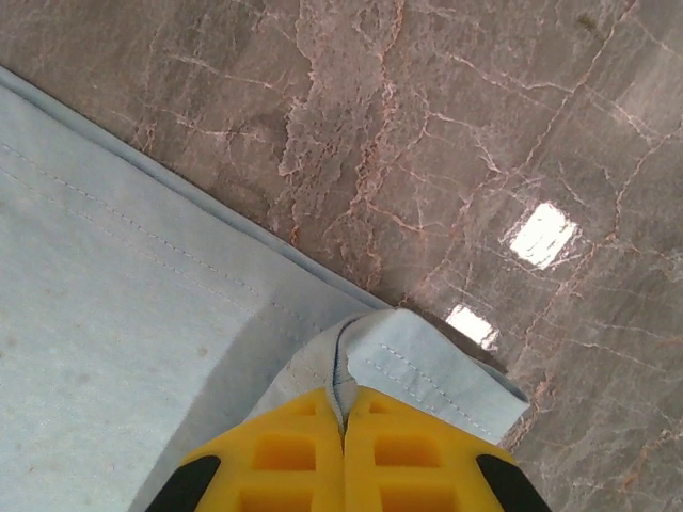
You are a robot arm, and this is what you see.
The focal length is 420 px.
(1) How far from the stitched hem at (427,368) is the light blue t-shirt at (116,353) in centimetres? A rough figure will do. Use a full sentence.
Solution: The direct distance between the light blue t-shirt at (116,353) and the stitched hem at (427,368) works out to 9 centimetres.
(2) How far from pixel (600,394) is pixel (445,323) in centimetres? A rough figure will do. Use a full sentence.
Solution: The direct distance between pixel (445,323) and pixel (600,394) works out to 6 centimetres.
(3) How far from pixel (594,108) is pixel (615,298) in centimetres? A rough figure will do. Use a full sentence.
Solution: The direct distance between pixel (615,298) and pixel (594,108) works out to 6 centimetres.
(4) How far from pixel (172,52) is pixel (85,31) in centimetres? A rough figure will do. Use a full sentence.
Solution: The direct distance between pixel (85,31) and pixel (172,52) works out to 2 centimetres.
(5) Where along the depth axis is pixel (615,298), counting from the camera in centimetres? A rough figure will do. Use a full sentence.
Solution: Pixel (615,298) sits 13 centimetres from the camera.
